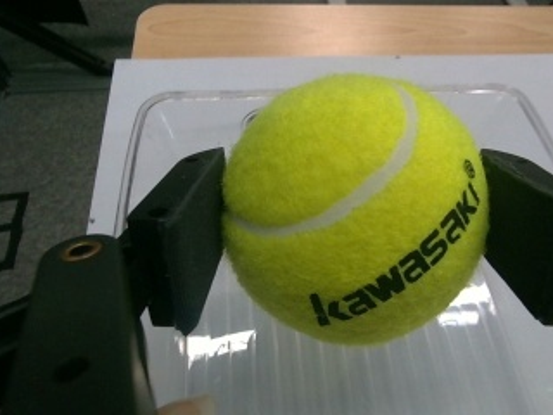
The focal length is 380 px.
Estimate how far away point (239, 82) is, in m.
0.26
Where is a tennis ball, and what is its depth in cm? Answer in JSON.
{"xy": [355, 225], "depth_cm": 8.0}
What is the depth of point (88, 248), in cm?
7.5
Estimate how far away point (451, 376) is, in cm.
17.2
